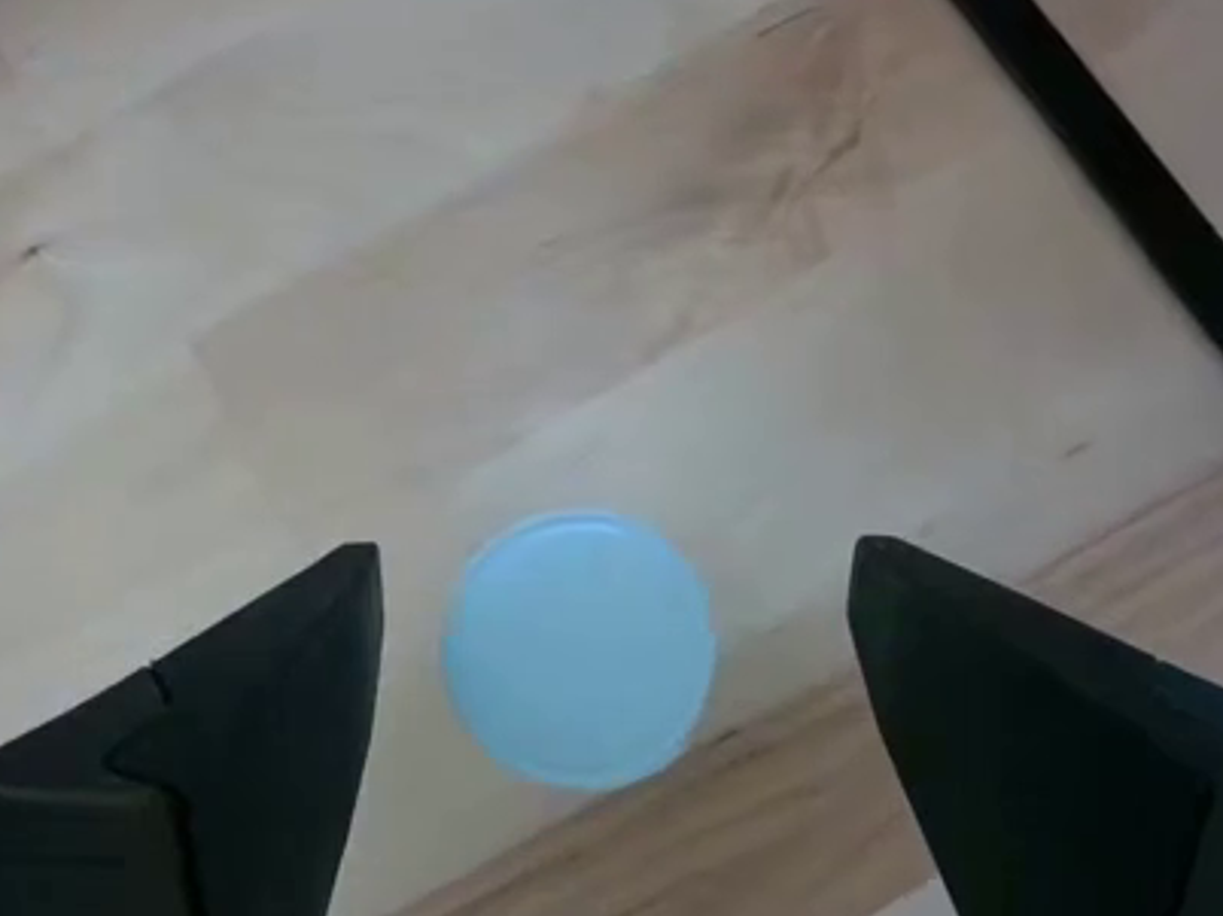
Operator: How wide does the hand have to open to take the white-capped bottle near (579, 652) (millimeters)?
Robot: ~26 mm
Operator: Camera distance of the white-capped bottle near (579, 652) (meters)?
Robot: ~0.091 m
